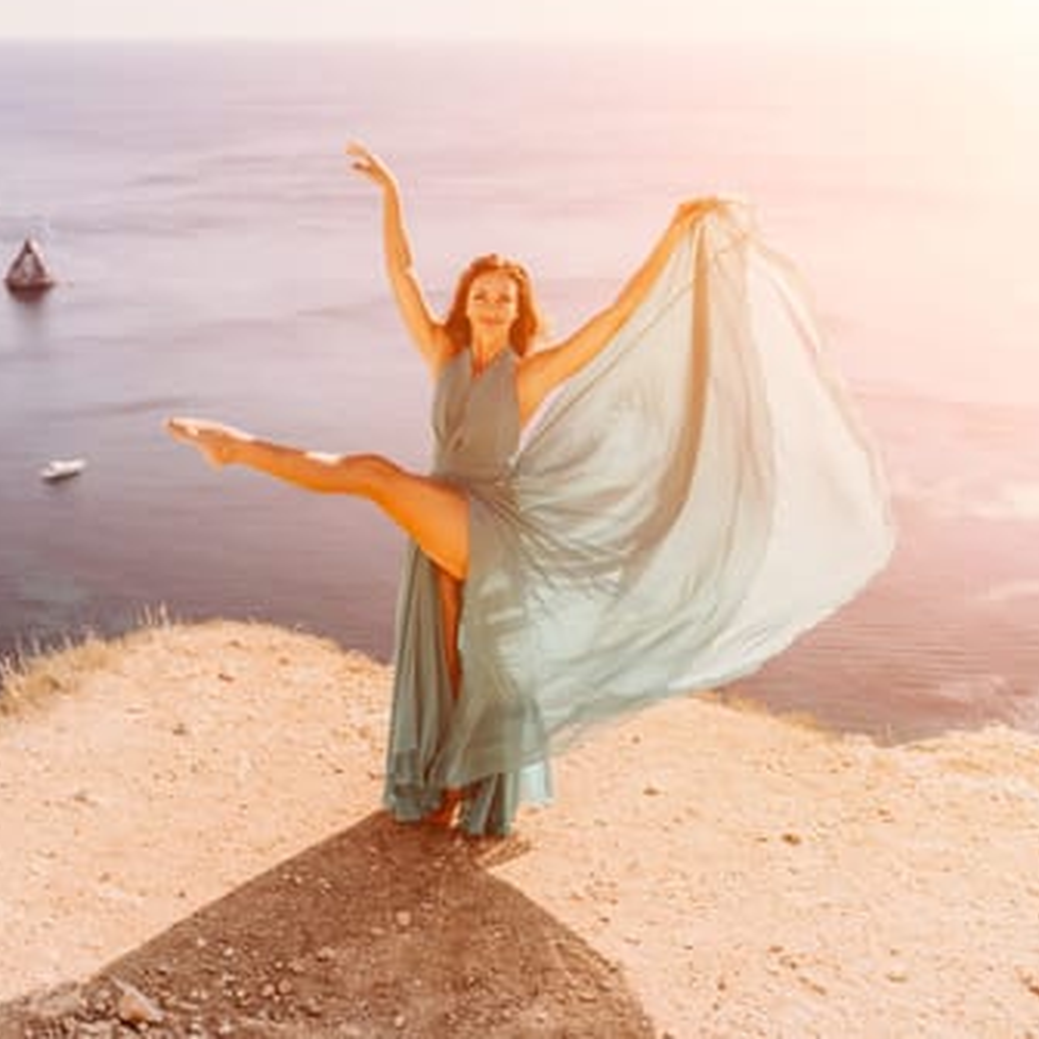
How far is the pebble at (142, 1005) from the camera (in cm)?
547.9
